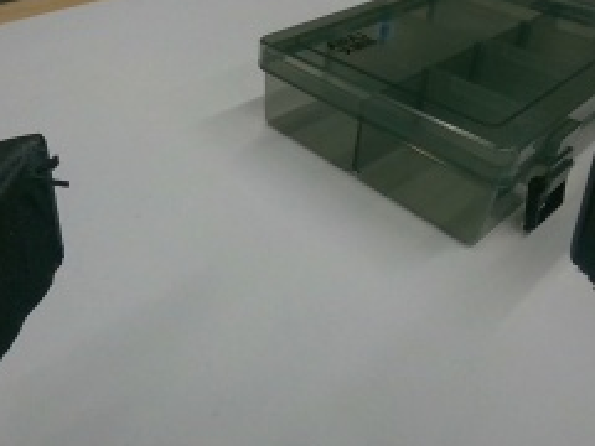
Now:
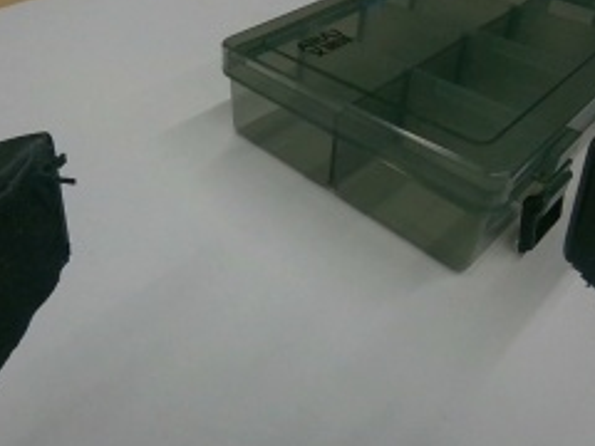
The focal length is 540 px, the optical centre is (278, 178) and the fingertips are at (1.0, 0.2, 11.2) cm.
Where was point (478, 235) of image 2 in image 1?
[487, 210]
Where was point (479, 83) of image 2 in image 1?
[490, 81]
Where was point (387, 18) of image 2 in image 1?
[408, 26]
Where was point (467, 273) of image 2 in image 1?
[476, 247]
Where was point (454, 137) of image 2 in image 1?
[468, 120]
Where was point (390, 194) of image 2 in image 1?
[409, 178]
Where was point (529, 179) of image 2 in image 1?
[534, 161]
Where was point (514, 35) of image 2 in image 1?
[523, 45]
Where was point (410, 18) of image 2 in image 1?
[428, 27]
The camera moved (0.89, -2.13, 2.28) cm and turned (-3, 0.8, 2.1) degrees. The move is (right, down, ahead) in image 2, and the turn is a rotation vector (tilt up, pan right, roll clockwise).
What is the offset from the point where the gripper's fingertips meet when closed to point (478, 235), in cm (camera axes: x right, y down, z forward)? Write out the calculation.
In image 1: (487, 210)
Lens distortion: small
Corrected for the turn = (487, 210) rotated by (3, -0.8, -2.1) degrees = (479, 174)
Parallax in y = 174 - 235 = -61 px
Pixels from centre = 174 - 178 = -4 px
Depth = (focal length * move down - pixels from centre * move ahead) / parallax = (540 * (-2.13) - (-4) * 2.28) / (-61) = (-1150.2 - (-9.12)) / (-61) = -1141.08 / (-61) = 18.7 cm
Right of the camera = (x - centre x) * depth / focal length = (478 - 278) * 18.7 / 540 = 6.9 cm
Down from the camera = (y - centre y) * depth / focal length = (235 - 178) * 18.7 / 540 = 2.0 cm
From the fingertips = (right, down, depth) - fingertips = (6.9, 2.0, 18.7) - (1.0, 0.2, 11.2) = (5.9, 1.8, 7.5) cm
Between the fingers? no
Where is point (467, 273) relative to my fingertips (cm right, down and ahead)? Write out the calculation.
In image 1: (476, 247)
Lens distortion: small
Corrected for the turn = (476, 247) rotated by (3, -0.8, -2.1) degrees = (468, 211)
Parallax in y = 211 - 273 = -62 px
Pixels from centre = 211 - 178 = 33 px
Depth = (focal length * move down - pixels from centre * move ahead) / parallax = (540 * (-2.13) - 33 * 2.28) / (-62) = (-1150.2 - 75.24) / (-62) = -1225.44 / (-62) = 19.8 cm
Right of the camera = (x - centre x) * depth / focal length = (467 - 278) * 19.8 / 540 = 6.9 cm
Down from the camera = (y - centre y) * depth / focal length = (273 - 178) * 19.8 / 540 = 3.5 cm
From the fingertips = (right, down, depth) - fingertips = (6.9, 3.5, 19.8) - (1.0, 0.2, 11.2) = (5.9, 3.3, 8.6) cm
Between the fingers? no
